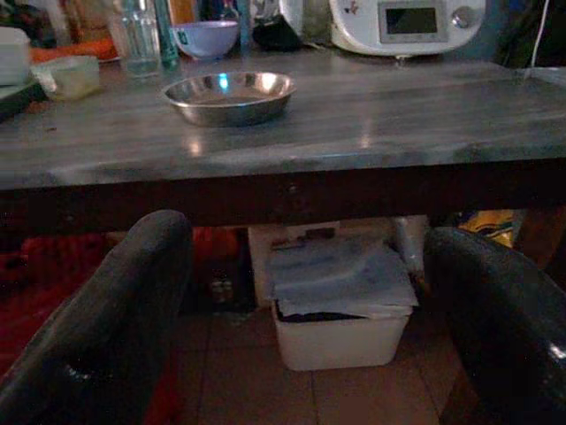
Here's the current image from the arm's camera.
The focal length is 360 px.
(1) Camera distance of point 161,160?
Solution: 33.0 centimetres.
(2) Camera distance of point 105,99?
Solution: 52.1 centimetres.
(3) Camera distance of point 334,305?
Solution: 80.0 centimetres.
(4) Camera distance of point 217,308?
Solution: 111.2 centimetres.
